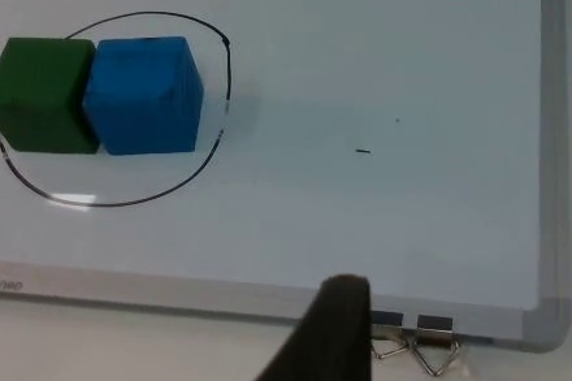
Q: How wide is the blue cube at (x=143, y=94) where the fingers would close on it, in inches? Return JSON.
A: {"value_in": 2.7}
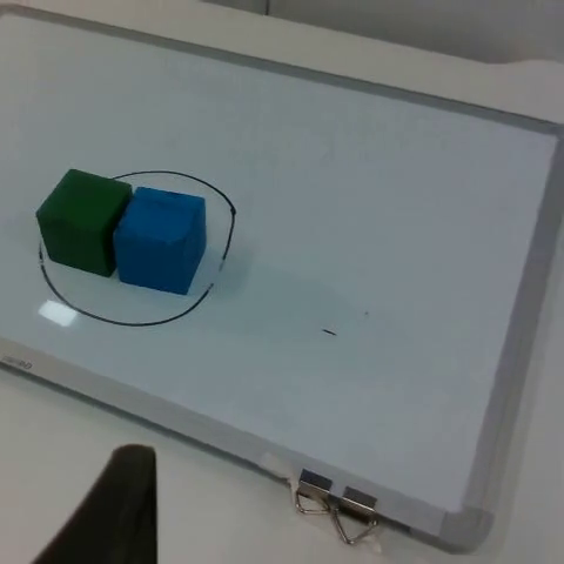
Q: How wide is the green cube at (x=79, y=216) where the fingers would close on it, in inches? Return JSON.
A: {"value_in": 2.1}
